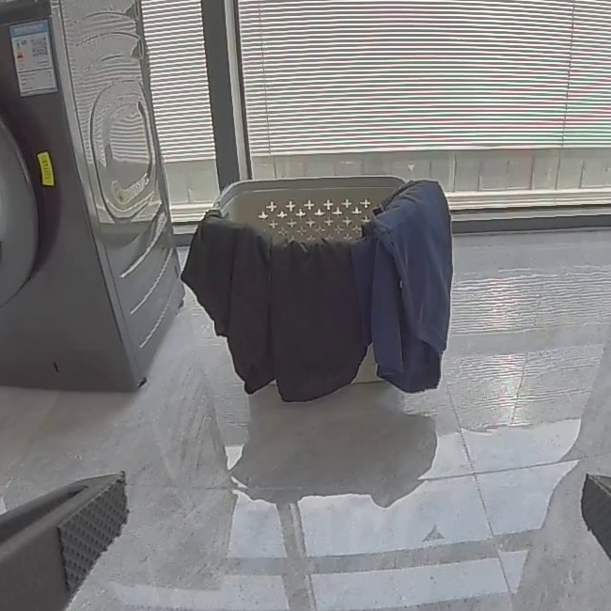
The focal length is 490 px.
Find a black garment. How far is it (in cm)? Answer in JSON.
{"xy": [280, 304], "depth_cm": 81.0}
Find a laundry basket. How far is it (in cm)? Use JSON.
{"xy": [305, 208], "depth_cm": 104.6}
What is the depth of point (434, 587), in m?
0.57
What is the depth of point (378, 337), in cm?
80.9
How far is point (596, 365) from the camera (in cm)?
96.1
